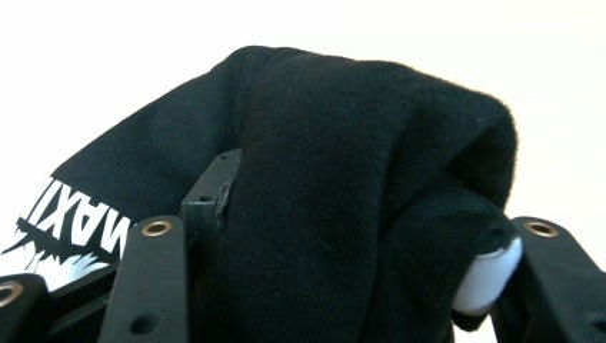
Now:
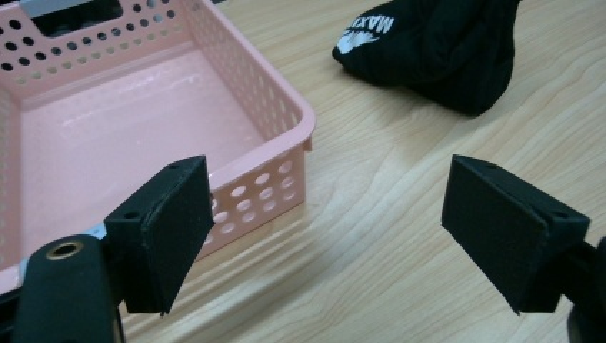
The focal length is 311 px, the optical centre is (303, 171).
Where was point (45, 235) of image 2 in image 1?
out of view
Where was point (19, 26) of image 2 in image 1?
out of view
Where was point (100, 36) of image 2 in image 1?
out of view
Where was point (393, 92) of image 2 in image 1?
out of view
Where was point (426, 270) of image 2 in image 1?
out of view
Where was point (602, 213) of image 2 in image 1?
out of view
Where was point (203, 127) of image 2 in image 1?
out of view
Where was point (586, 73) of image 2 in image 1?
hidden
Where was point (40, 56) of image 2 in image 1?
out of view
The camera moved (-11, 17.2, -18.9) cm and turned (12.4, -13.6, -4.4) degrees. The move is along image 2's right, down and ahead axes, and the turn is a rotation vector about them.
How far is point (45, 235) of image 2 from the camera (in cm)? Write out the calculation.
In image 1: out of view, so can't triangulate
Estimated depth ~ 22.5 cm
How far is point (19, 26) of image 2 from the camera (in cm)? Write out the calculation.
In image 1: out of view, so can't triangulate
Estimated depth ~ 29.6 cm
